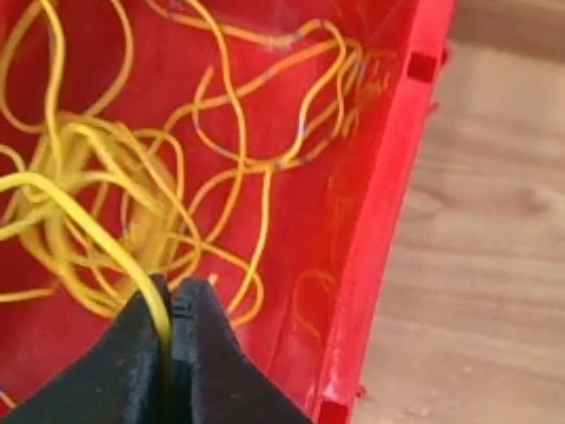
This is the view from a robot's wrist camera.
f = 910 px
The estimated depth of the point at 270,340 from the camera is 28.7 cm.
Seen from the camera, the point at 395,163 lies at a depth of 22.5 cm.
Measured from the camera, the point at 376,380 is 29.6 cm away.
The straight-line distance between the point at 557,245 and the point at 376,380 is 7.6 cm.
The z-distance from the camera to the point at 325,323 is 22.3 cm.
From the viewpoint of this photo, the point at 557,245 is 30.8 cm away.
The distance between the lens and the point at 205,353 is 10.7 cm.
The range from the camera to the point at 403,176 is 22.6 cm.
